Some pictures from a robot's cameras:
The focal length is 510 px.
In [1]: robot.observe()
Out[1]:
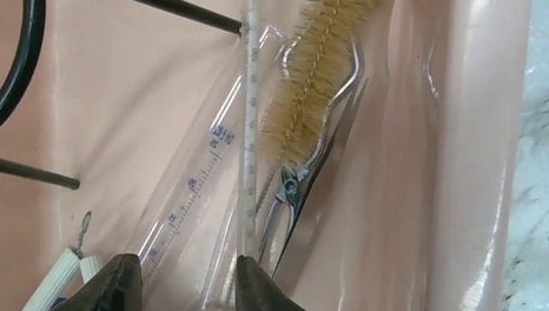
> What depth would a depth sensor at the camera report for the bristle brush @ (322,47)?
22.3 cm.
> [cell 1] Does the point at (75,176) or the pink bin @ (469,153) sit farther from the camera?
The point at (75,176).
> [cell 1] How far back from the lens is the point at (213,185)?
24.4 cm.
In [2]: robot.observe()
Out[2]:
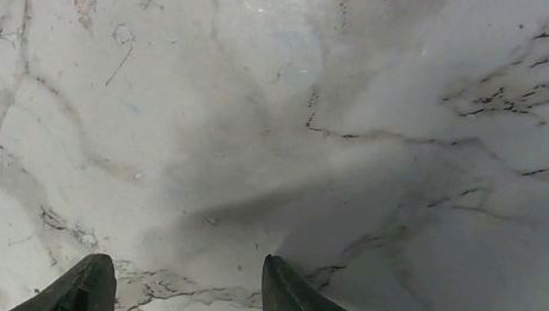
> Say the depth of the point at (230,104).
13.8 cm.
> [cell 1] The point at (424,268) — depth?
9.4 cm.
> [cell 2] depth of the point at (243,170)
14.3 cm.
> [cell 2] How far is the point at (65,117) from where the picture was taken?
16.6 cm.
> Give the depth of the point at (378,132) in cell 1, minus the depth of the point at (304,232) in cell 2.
8.9 cm.
